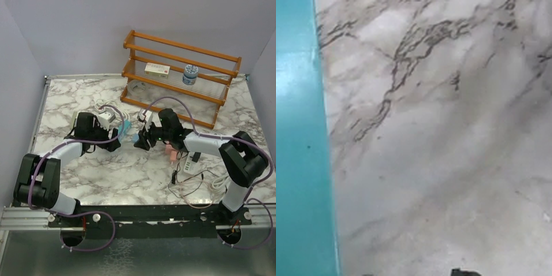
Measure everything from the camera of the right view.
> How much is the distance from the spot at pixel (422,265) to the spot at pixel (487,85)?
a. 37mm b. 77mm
b
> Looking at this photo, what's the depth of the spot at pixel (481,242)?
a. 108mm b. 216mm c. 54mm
b
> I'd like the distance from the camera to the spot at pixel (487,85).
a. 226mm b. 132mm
a
